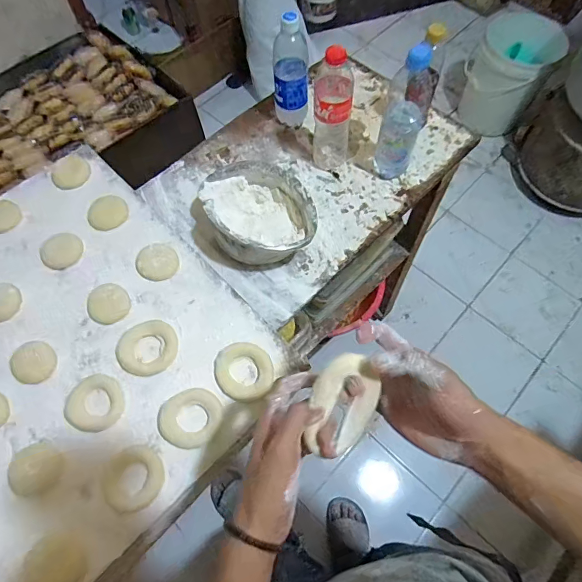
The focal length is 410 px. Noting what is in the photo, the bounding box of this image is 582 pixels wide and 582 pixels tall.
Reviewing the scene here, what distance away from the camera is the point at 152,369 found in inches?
22.79

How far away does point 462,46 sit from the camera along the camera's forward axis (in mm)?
2388

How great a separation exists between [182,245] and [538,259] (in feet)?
5.40

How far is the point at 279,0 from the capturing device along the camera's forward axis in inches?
68.59

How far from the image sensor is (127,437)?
0.55 meters

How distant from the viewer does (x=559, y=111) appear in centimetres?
172.8

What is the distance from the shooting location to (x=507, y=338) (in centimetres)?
171.3

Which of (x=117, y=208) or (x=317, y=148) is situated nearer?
(x=117, y=208)

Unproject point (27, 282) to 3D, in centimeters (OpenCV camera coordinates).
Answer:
(-40.8, -1.3, 64.0)

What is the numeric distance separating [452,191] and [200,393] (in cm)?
167.4

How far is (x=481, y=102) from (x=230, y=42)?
129.4 cm

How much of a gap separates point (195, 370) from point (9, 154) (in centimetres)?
108.4

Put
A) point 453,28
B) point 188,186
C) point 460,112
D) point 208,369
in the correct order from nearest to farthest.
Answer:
point 208,369, point 188,186, point 460,112, point 453,28

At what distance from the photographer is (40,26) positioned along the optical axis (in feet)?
4.44

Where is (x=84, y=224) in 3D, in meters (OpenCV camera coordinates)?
(-0.346, -0.112, 0.692)

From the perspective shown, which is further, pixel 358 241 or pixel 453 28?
pixel 453 28

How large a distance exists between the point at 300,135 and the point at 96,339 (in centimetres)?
55.9

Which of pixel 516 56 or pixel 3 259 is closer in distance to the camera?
pixel 3 259

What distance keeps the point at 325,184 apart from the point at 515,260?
135.2 cm

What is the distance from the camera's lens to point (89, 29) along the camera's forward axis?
4.730 ft

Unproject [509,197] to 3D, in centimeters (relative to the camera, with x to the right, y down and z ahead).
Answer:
(97.2, -41.4, 184.2)

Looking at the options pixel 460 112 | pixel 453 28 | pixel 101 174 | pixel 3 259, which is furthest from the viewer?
pixel 453 28

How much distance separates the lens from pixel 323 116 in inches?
27.25
